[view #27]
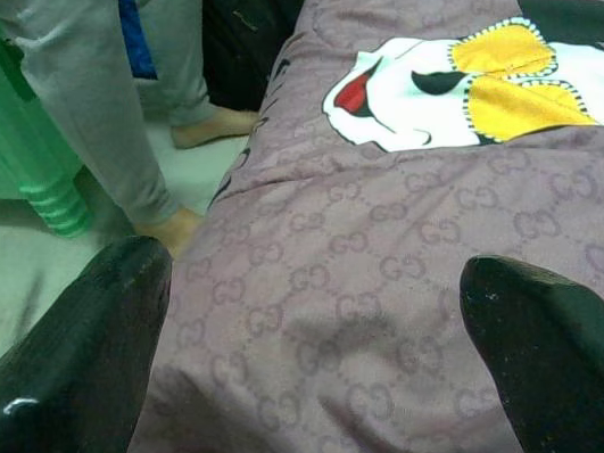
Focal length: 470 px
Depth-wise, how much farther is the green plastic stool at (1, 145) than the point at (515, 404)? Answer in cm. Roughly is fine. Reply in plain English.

Estimated 72cm.

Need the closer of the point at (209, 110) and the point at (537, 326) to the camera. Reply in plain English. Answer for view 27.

That's the point at (537, 326).

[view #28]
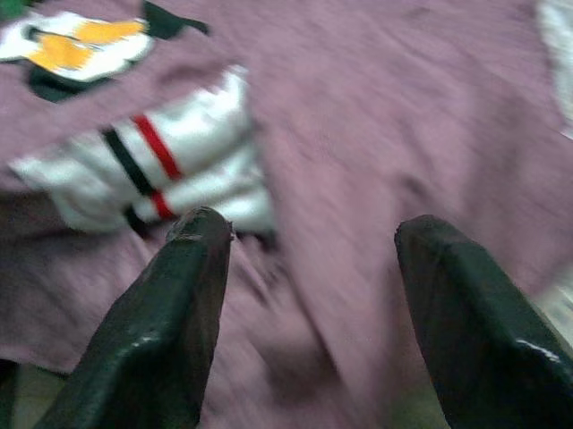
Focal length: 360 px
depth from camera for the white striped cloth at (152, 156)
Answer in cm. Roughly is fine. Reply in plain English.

The white striped cloth at (152, 156) sits about 19cm away.

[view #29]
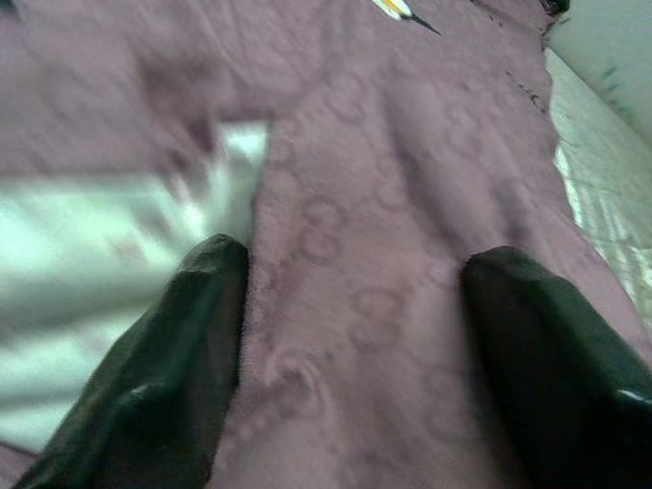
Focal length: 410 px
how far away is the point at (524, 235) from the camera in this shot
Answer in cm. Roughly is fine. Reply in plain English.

Approximately 12cm.

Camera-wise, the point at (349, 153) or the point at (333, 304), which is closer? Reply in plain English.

The point at (333, 304), it seems.

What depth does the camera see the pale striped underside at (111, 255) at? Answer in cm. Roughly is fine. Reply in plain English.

I'd say 9cm.

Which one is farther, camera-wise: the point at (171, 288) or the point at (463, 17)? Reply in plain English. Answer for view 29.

My answer is the point at (463, 17).

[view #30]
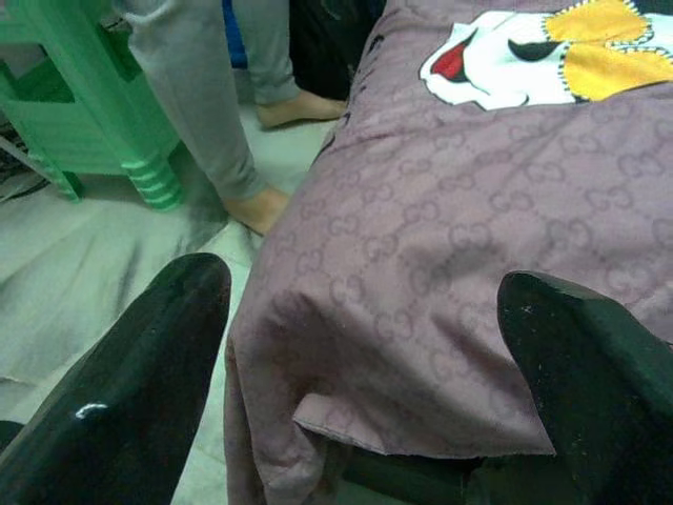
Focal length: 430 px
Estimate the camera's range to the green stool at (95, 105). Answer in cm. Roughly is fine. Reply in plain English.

Looks like 80cm.

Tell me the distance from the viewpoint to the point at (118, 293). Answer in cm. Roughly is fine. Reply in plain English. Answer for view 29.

Its depth is about 9cm.

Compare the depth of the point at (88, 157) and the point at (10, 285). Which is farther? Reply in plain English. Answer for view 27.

Probably the point at (10, 285).

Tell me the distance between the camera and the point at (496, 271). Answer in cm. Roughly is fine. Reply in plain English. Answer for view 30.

I'd estimate 17cm.

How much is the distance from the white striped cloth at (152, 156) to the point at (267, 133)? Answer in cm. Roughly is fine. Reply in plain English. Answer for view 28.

That's roughly 6cm.

